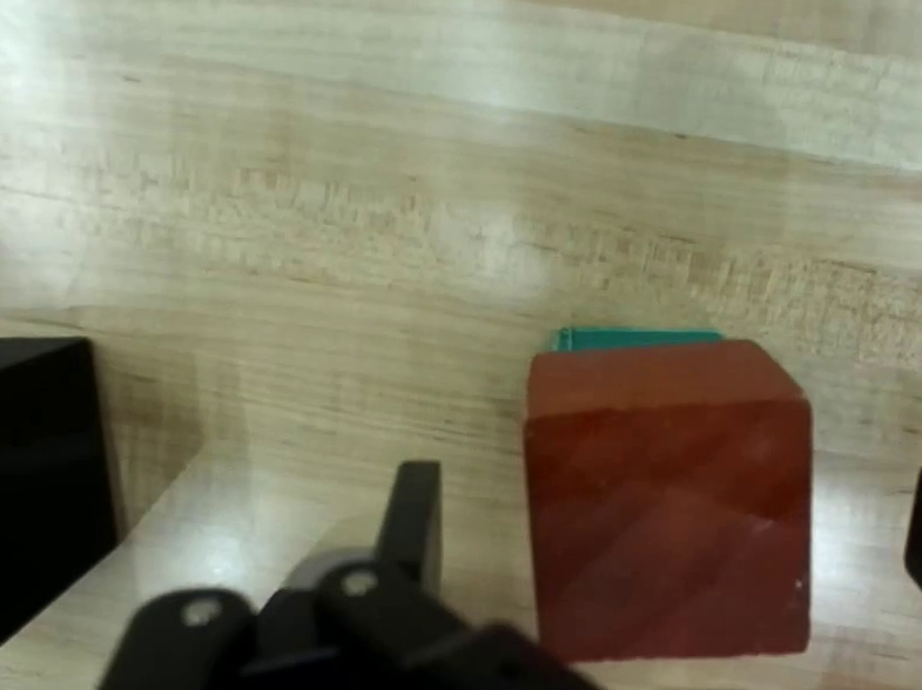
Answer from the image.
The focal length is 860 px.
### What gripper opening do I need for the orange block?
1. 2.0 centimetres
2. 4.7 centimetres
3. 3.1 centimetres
2

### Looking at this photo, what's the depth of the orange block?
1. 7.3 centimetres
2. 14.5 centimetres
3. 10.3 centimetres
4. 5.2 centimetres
2

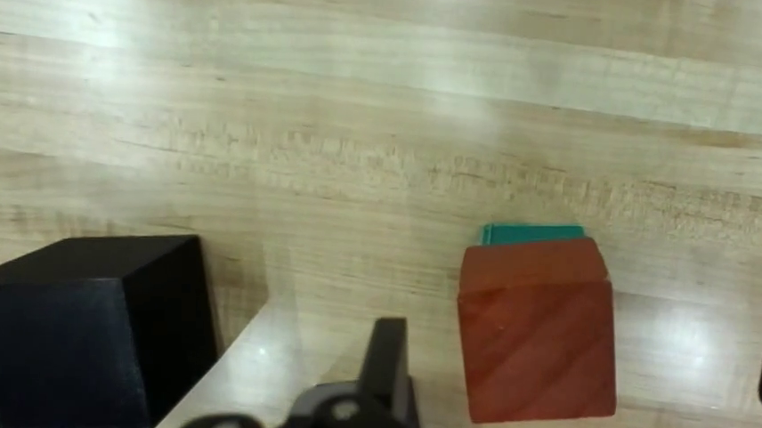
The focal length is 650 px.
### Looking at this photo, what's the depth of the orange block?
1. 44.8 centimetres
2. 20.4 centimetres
2

